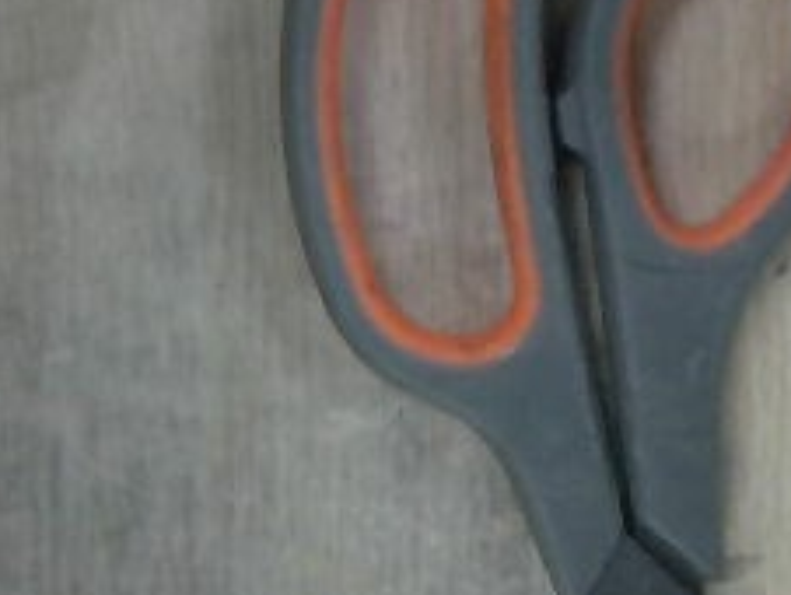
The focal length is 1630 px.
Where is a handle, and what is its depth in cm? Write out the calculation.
Position in the image: (509, 376)
Edges: (304, 243), (557, 209)
Apparent size = sqrt((557 - 304)^2 + (243 - 209)^2) = 255 px
True size ≈ 3.3 cm
Depth = focal length * true size / apparent size = 1630 * 3.3 / 255 = 21.1 cm
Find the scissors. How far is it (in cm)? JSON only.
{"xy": [610, 446], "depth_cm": 21.5}
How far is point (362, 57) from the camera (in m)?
0.211
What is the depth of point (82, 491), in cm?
21.5
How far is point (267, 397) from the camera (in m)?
0.216
